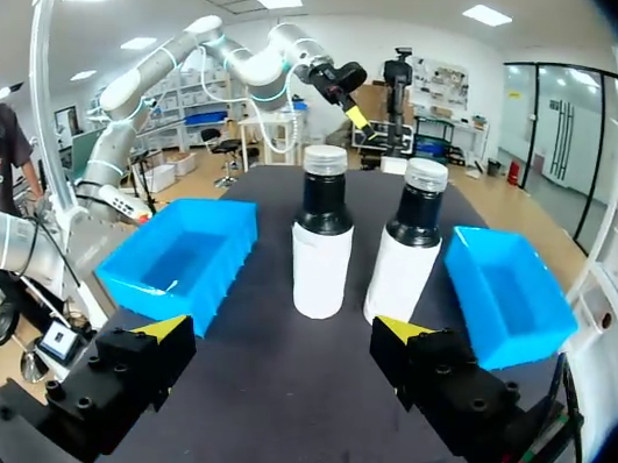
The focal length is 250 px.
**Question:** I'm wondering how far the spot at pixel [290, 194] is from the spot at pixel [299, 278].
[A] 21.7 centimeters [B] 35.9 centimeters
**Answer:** [B] 35.9 centimeters

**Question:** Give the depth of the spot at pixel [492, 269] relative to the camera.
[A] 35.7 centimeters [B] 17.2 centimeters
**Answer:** [A] 35.7 centimeters

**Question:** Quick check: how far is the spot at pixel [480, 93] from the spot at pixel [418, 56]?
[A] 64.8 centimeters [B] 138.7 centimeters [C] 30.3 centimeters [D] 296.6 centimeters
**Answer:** [B] 138.7 centimeters

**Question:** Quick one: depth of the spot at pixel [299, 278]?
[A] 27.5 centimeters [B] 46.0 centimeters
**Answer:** [A] 27.5 centimeters

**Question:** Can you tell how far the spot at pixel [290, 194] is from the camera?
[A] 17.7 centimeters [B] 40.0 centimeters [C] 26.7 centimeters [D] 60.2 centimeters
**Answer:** [D] 60.2 centimeters

